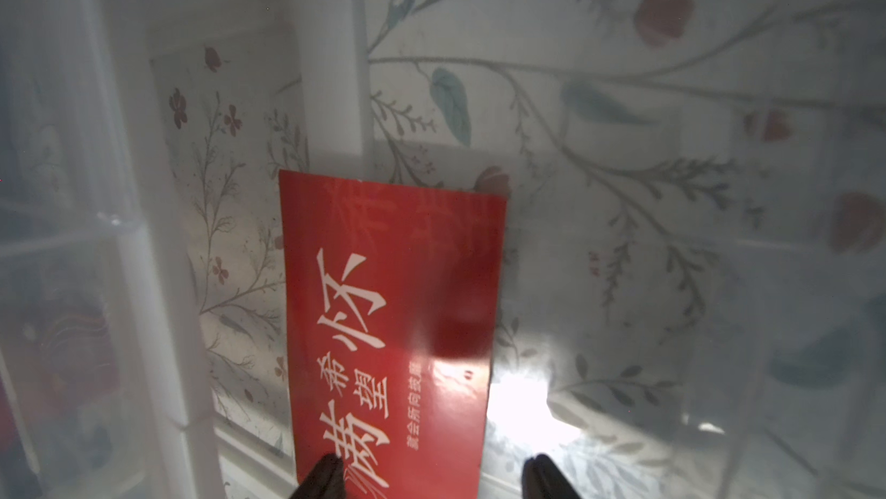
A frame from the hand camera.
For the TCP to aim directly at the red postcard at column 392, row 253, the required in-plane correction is 1.8 cm to the left and 3.6 cm up.
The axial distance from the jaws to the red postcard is 5.3 cm.
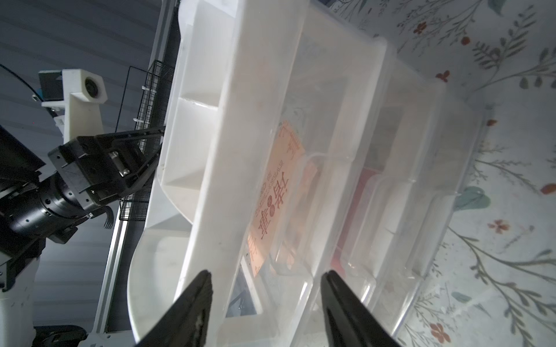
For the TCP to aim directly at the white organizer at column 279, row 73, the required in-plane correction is 0.4 cm to the right and 8.5 cm up.
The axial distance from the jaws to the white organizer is 4.3 cm.
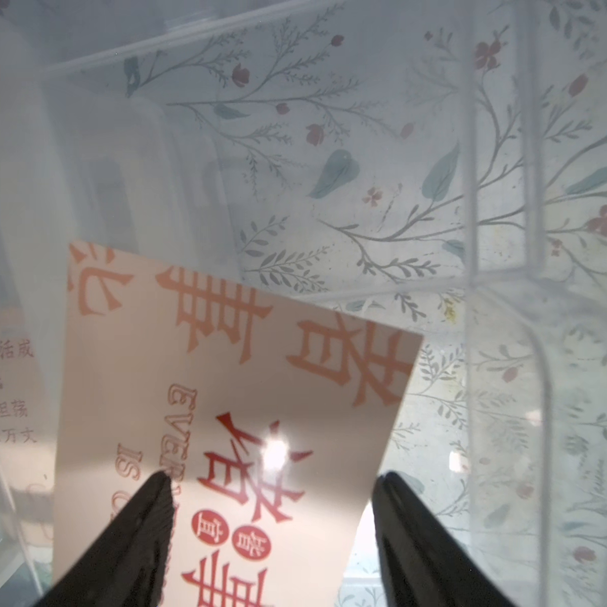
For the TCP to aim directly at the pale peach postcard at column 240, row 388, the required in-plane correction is 1.1 cm to the left and 2.5 cm up.
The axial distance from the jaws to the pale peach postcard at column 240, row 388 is 1.1 cm.
